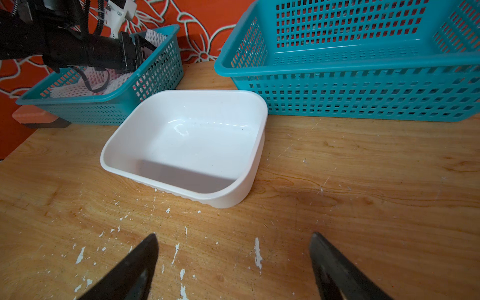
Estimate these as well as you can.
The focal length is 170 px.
Is the white tub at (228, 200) beyond where the jaws end up after a 10 centimetres advance along their pointing direction? (yes/no)
Answer: no
